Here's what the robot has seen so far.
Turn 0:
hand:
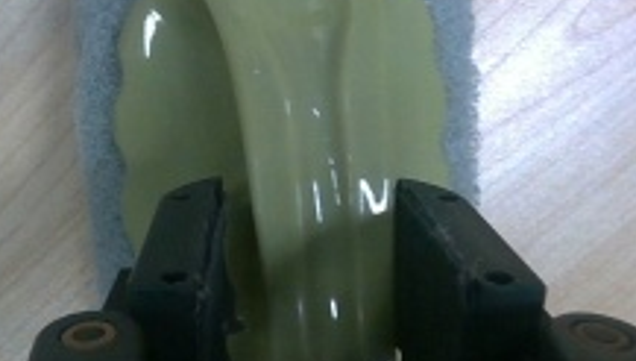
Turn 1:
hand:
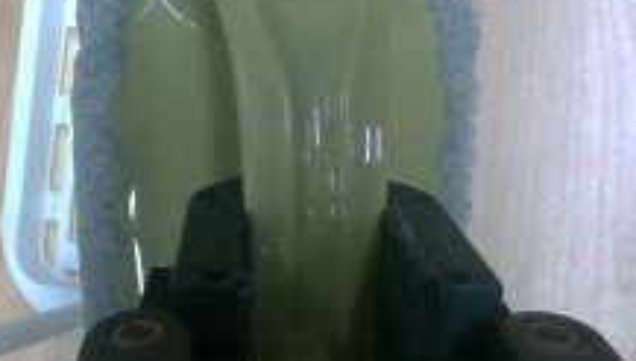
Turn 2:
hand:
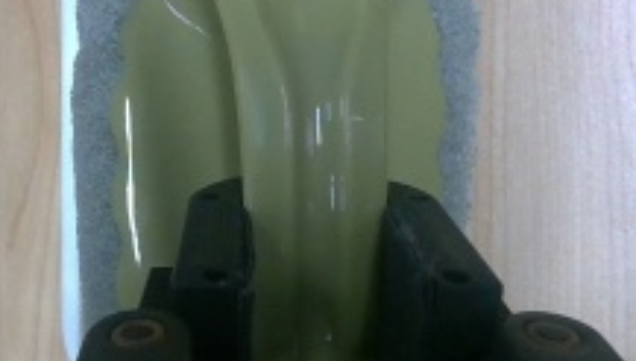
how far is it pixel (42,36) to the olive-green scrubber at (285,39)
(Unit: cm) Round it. Pixel (42,36) and the olive-green scrubber at (285,39) sit about 16 centimetres from each other.
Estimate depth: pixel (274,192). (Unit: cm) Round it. The camera depth at pixel (274,192) is 9 centimetres.
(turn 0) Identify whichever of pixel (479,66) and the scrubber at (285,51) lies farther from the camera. Of pixel (479,66) and the scrubber at (285,51), the more distant from the viewpoint is pixel (479,66).
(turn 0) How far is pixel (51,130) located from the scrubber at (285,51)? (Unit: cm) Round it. Measured in 3D, the distance from pixel (51,130) to the scrubber at (285,51) is 7 centimetres.
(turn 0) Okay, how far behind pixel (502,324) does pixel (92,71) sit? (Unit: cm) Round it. How much farther pixel (92,71) is than pixel (502,324) from the camera: 4 centimetres.
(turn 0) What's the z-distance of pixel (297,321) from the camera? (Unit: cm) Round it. Pixel (297,321) is at a depth of 9 centimetres.
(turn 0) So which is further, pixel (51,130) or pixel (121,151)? Measured from the camera, the farther of pixel (51,130) and pixel (121,151) is pixel (51,130).
